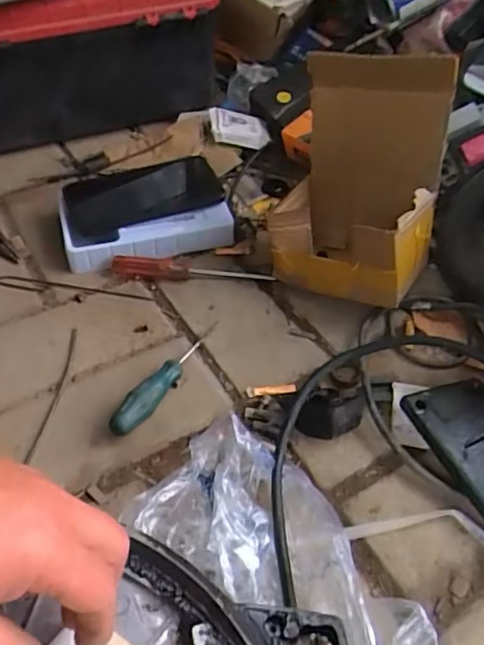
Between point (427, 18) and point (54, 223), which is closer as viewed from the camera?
point (54, 223)

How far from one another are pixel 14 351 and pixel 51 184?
0.838ft

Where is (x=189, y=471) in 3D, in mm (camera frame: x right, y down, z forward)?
(-40, 111, 422)

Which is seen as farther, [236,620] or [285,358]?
[285,358]

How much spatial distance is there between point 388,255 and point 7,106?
0.467m

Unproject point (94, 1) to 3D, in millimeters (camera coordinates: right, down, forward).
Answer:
(-167, -363, 632)

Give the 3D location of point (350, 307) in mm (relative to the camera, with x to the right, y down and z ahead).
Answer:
(104, -14, 535)

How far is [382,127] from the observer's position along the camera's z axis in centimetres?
52.2

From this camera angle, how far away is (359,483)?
0.434 meters

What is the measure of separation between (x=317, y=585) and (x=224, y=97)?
66.3 cm

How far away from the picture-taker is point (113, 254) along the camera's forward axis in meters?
0.577

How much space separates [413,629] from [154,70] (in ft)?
2.143

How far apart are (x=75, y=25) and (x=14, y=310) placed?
1.091 ft

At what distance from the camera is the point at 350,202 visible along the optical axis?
574 mm

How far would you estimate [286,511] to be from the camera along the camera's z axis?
40.6 centimetres

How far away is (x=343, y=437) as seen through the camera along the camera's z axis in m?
0.454

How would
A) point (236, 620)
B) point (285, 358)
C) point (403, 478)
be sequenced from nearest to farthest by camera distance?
point (236, 620), point (403, 478), point (285, 358)

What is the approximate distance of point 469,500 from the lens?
40.9cm

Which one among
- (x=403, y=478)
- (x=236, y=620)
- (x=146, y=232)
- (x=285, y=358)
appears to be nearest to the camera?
(x=236, y=620)

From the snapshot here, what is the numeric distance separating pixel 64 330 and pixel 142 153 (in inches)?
11.48

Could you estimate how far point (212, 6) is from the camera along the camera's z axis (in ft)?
2.307

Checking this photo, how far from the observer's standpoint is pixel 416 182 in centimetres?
52.7
